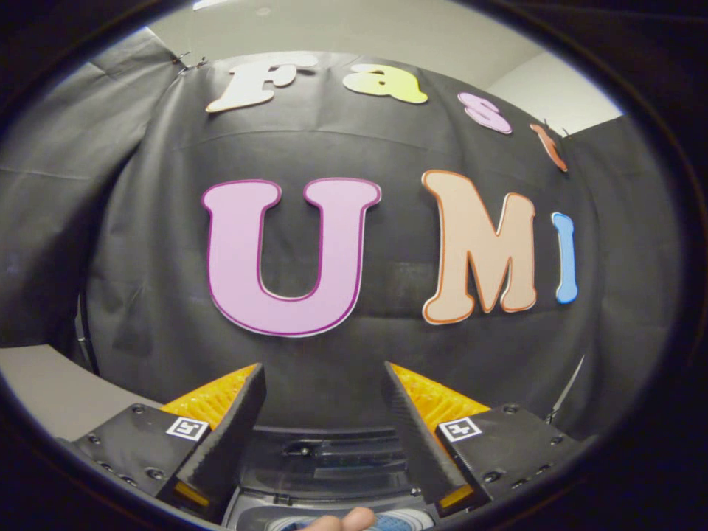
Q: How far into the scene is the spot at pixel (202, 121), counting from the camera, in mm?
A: about 362 millimetres
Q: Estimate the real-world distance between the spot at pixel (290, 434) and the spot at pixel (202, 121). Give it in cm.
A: about 65.6 centimetres
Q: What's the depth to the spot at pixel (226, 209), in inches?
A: about 13.5 inches
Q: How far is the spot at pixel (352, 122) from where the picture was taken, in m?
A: about 0.400 metres
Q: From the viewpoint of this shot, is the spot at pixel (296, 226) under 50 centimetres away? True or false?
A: true
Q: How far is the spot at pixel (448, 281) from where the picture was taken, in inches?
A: about 14.8 inches
